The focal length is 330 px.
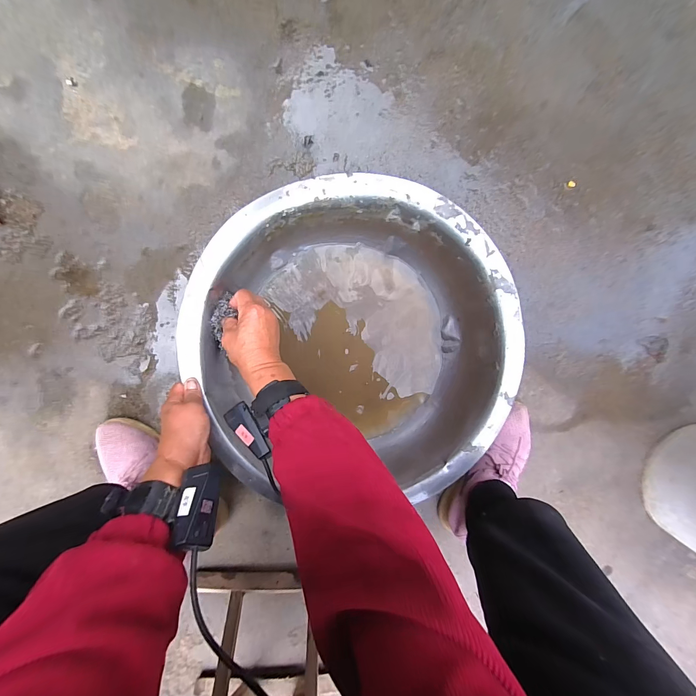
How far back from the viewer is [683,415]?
1.989 feet

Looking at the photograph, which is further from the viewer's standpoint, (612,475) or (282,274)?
(612,475)

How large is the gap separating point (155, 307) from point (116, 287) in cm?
6.5

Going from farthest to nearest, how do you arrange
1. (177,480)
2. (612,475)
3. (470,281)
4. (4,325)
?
(612,475) → (4,325) → (470,281) → (177,480)

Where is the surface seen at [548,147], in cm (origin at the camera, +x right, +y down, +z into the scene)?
(33.3, -33.3, 54.1)

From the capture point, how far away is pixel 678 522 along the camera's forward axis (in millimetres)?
552

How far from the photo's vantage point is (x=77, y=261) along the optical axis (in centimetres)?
50.7

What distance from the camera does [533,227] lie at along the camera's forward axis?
21.68 inches

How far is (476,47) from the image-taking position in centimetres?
51.3

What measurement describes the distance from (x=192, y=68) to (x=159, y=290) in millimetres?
334

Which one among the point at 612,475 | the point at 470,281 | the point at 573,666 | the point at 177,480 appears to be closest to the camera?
the point at 573,666

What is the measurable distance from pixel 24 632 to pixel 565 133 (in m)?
0.837

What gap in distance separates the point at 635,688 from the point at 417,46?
0.746 meters

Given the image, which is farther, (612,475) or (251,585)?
(612,475)

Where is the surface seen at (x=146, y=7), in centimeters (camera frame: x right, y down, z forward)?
(-29.4, -49.7, 47.6)

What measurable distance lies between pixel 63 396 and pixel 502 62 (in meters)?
0.883

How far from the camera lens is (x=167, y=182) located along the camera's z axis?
0.507m

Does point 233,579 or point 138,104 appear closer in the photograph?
point 138,104

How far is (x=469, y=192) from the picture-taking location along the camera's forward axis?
536mm

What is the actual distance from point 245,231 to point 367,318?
0.250m

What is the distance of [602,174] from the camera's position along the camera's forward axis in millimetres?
548

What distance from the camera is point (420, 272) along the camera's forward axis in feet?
1.711

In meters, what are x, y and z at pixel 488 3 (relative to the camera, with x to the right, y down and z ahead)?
(0.216, -0.531, 0.503)
